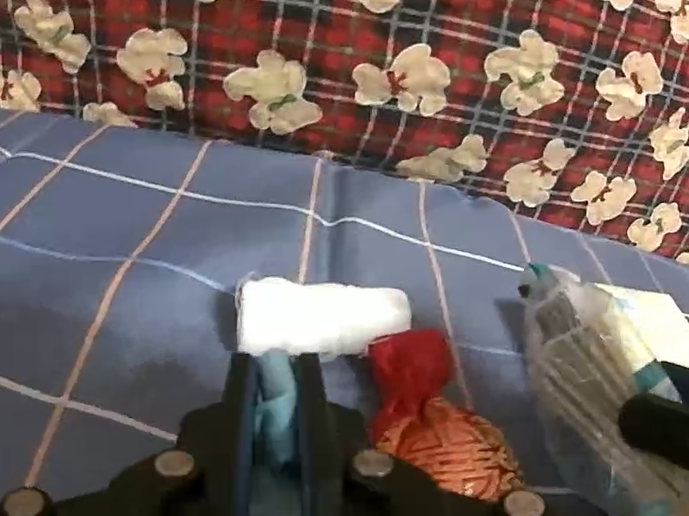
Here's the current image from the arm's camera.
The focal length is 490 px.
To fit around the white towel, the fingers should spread 3.2 centimeters.
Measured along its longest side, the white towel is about 7.9 centimeters.
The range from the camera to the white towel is 20.7 centimeters.
